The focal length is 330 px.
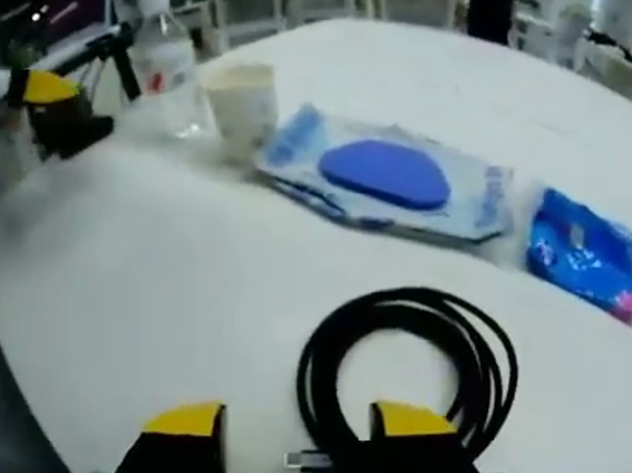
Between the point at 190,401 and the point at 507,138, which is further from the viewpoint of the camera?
the point at 507,138

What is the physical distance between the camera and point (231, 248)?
0.220 metres

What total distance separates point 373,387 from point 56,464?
0.188 metres

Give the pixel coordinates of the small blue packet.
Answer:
[591, 255]

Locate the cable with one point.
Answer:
(404, 367)

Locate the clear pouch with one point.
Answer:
(388, 180)

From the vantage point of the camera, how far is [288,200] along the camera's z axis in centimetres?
25.3

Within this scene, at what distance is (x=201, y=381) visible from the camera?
153 millimetres

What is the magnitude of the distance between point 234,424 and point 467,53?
0.796 m

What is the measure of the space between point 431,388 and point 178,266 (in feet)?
0.576

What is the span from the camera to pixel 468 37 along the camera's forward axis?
0.765 meters

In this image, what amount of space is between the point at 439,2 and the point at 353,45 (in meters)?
2.091

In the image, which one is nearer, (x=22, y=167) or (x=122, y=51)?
(x=122, y=51)

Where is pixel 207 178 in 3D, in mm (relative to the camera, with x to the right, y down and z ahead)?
(-97, -54, 283)

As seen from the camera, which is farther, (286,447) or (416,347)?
(416,347)

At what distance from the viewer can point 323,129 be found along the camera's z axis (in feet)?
0.984

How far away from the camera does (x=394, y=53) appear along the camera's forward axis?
566 mm

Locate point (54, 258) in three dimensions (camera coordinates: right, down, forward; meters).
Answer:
(-0.231, 0.016, 0.224)

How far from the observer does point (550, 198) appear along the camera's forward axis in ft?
0.634

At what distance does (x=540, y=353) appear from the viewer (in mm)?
150
